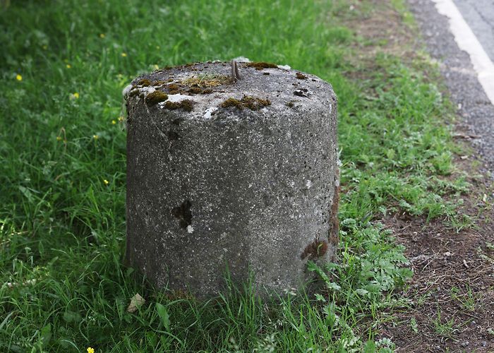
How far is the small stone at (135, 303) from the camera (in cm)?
287.3
